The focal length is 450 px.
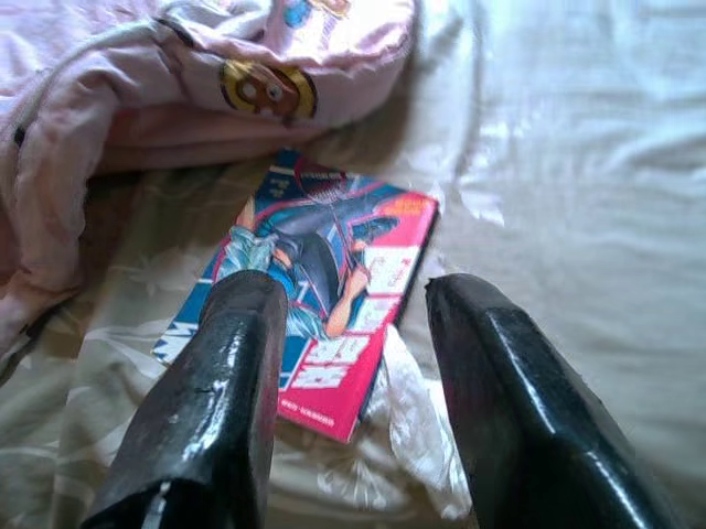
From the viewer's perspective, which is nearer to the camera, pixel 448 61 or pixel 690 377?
pixel 690 377

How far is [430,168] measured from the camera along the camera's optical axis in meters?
0.420

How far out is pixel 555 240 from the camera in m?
0.377

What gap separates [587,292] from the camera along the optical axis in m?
0.350

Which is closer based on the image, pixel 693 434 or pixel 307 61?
pixel 693 434

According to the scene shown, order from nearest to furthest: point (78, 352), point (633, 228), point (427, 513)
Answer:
point (427, 513), point (78, 352), point (633, 228)

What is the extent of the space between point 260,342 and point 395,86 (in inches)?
17.87

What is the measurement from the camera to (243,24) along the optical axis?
0.435m

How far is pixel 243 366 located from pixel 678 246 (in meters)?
0.424

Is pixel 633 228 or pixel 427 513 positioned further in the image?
pixel 633 228

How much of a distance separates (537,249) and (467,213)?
0.067 metres

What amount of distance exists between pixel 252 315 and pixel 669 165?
1.563 ft

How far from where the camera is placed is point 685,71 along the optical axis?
48.0cm

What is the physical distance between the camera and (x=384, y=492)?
0.296m

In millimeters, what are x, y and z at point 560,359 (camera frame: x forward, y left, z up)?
(64, -31, -14)

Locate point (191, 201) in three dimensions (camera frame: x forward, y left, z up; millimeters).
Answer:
(397, 142, 55)

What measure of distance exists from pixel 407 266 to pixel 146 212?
0.752 feet

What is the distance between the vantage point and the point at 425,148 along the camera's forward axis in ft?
1.418

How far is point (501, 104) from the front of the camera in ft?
1.512

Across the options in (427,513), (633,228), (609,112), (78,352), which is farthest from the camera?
(609,112)

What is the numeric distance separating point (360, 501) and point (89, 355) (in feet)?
0.708

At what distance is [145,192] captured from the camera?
1.284 ft

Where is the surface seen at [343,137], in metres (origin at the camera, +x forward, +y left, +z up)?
(0.439, 0.006, 0.124)
